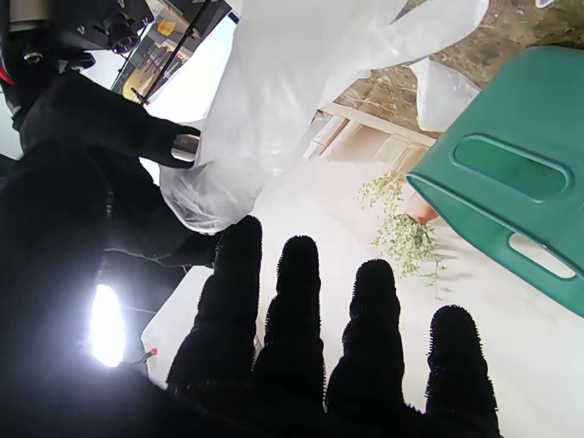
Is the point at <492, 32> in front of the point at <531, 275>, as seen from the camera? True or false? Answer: true
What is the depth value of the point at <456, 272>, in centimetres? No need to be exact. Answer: 64 cm
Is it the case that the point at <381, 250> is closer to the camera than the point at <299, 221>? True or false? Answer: true
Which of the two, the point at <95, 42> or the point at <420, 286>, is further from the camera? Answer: the point at <420, 286>
